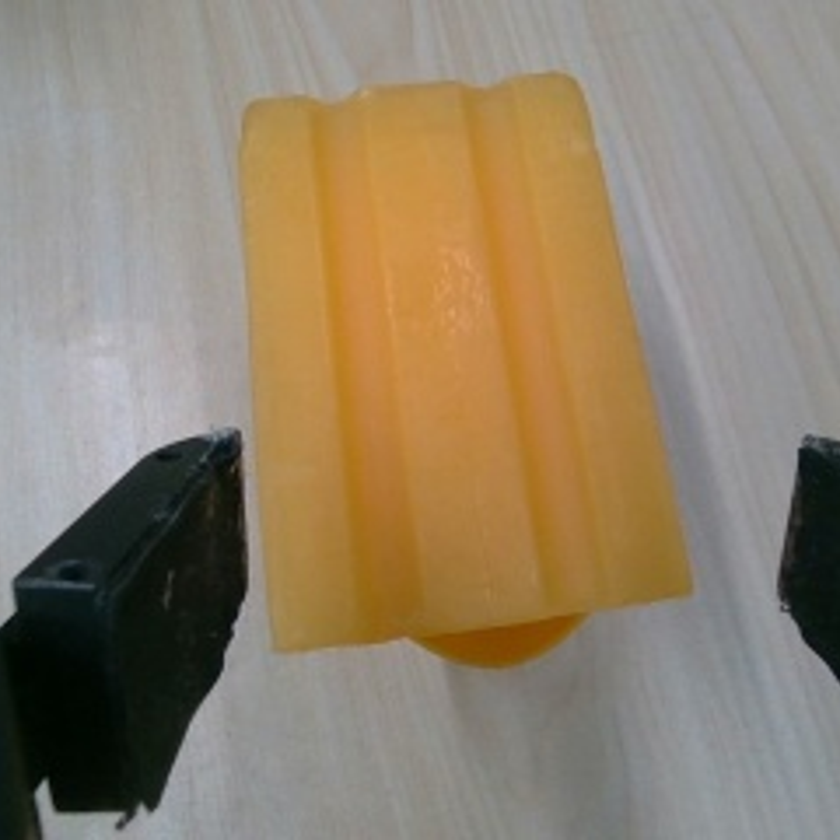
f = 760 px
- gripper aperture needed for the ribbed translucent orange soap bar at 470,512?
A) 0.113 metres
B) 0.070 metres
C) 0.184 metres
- B)
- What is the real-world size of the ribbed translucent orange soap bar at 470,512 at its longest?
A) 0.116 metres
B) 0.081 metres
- A)
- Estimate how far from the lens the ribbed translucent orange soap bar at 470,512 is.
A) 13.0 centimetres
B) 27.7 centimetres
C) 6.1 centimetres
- A)
